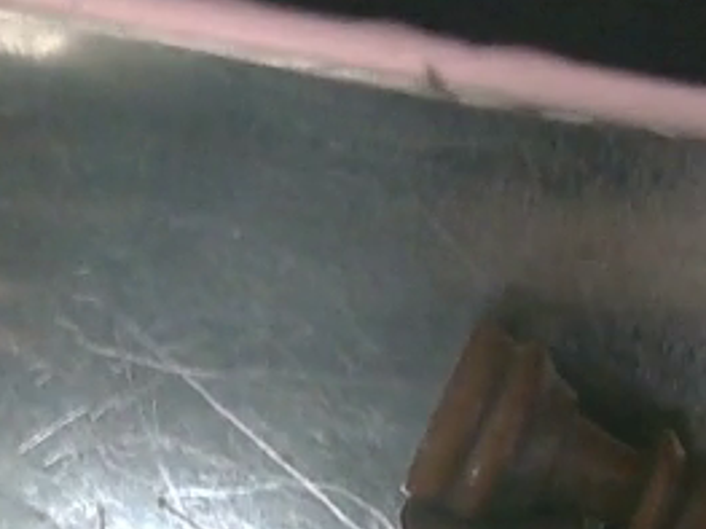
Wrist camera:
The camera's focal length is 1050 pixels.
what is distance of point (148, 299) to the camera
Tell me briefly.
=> Approximately 100mm.
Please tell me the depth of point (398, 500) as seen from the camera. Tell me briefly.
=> Roughly 98mm from the viewpoint.
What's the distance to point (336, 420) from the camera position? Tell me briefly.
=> About 98mm.
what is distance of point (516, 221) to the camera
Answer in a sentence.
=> I'd estimate 93mm.
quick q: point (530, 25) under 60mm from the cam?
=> nope
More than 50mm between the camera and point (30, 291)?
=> yep
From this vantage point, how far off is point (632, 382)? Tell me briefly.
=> Estimated at 92mm.
